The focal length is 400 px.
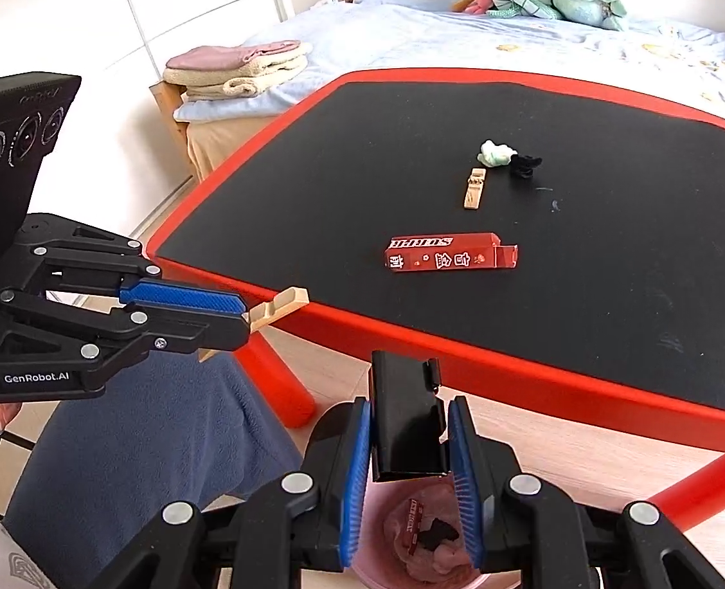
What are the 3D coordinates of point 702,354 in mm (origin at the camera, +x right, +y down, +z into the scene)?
(217, 37, 183)

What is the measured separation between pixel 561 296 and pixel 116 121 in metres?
1.632

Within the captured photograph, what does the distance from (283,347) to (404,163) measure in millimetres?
588

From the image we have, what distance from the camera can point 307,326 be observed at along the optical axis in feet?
1.007

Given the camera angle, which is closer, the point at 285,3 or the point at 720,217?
the point at 720,217

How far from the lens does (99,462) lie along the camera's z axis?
0.207 meters

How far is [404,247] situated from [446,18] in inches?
51.65

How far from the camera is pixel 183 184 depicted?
1617 millimetres

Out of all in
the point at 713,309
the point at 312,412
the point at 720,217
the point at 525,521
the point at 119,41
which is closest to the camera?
the point at 525,521

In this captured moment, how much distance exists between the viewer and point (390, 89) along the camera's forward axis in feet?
1.836

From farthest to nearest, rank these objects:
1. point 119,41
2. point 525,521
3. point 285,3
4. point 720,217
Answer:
point 285,3, point 119,41, point 720,217, point 525,521

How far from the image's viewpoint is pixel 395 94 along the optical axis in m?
0.538

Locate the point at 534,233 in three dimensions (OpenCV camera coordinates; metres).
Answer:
(0.134, -0.049, 0.289)

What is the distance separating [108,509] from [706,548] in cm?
81.7

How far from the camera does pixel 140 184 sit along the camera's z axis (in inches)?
56.09

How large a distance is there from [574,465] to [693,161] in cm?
51.5

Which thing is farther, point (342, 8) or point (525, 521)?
point (342, 8)

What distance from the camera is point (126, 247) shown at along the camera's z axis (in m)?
0.176

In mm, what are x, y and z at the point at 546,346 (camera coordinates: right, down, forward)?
(113, 31, 223)

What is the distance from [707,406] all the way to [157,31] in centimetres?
188.9

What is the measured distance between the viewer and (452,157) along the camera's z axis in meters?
0.385

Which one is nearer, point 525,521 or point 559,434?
point 525,521

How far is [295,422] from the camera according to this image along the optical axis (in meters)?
0.739
